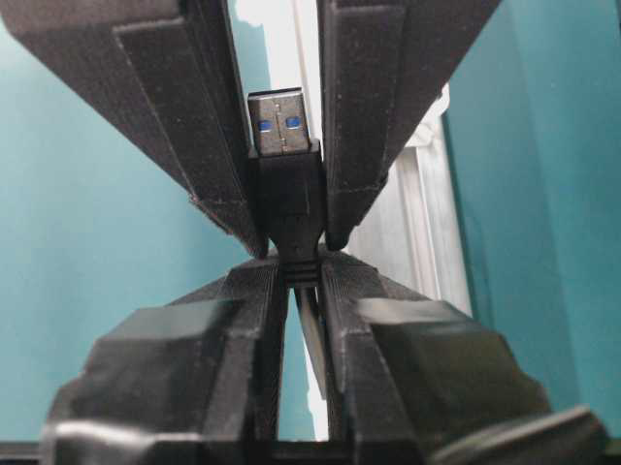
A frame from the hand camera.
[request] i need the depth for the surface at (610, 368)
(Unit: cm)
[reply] 24.5 cm
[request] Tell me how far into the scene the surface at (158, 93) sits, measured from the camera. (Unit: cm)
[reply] 8.2 cm
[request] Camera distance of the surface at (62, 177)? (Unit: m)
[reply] 0.251 m
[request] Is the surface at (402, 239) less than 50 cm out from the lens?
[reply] yes
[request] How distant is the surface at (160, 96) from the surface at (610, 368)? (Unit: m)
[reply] 0.223 m
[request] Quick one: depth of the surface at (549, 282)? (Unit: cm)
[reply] 24.9 cm
